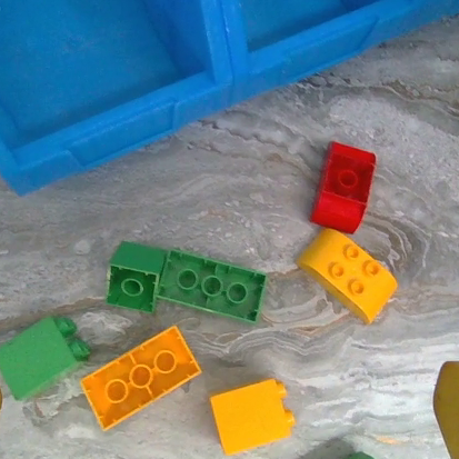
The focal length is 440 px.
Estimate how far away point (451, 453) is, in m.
0.088
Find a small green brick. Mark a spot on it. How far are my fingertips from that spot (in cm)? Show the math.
Where the fingertips would meet: pixel (214, 389), depth: about 9.3 cm
Small green brick: pixel (135, 263), depth: about 26.5 cm
Forward = object depth - fingertip depth = 26.5 - 9.3 = 17.2 cm
Right of the fingertips: about -4.6 cm
Down from the fingertips: about -1.1 cm
Total distance = sqrt(forward^2 + right^2 + down^2) = sqrt(17.2^2 + (-4.6)^2 + (-1.1)^2) = 17.8 cm
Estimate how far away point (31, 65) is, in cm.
33.1
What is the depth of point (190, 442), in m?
0.264
